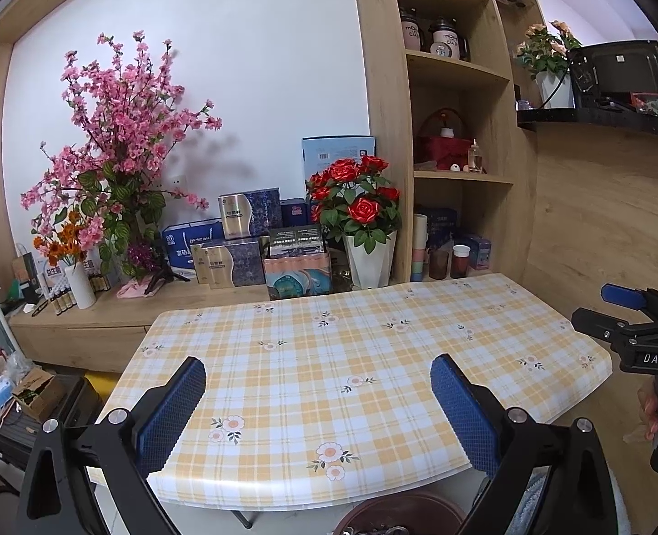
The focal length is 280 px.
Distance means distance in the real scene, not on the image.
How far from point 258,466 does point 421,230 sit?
0.78 m

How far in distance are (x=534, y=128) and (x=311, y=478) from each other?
1.18 metres

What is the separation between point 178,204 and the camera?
1.04m

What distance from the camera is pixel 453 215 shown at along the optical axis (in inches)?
43.57

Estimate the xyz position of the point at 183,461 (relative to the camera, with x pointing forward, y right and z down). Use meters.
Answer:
(0.317, -0.225, 0.305)

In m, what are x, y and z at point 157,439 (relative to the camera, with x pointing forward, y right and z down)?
(0.064, -0.054, 0.054)

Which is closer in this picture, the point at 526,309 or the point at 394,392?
the point at 394,392

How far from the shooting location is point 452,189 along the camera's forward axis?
3.687 ft

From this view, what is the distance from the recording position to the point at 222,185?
1039 mm

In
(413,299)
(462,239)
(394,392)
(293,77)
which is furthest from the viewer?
(462,239)

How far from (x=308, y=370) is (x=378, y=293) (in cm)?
37.5

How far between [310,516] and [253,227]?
0.89 metres

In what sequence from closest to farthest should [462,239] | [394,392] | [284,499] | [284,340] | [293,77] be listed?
[284,499] < [394,392] < [284,340] < [293,77] < [462,239]

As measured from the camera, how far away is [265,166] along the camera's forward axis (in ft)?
3.40

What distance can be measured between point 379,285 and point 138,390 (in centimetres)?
75.2

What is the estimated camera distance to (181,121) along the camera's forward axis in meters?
0.74

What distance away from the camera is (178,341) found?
2.052ft

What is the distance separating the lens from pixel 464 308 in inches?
28.25

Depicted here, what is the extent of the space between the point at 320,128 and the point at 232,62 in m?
0.48

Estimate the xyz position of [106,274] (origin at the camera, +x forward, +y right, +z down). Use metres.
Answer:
(0.916, -0.943, 0.019)

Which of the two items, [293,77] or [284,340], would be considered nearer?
[284,340]

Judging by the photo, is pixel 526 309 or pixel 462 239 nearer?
pixel 526 309

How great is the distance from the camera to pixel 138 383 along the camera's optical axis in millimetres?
470
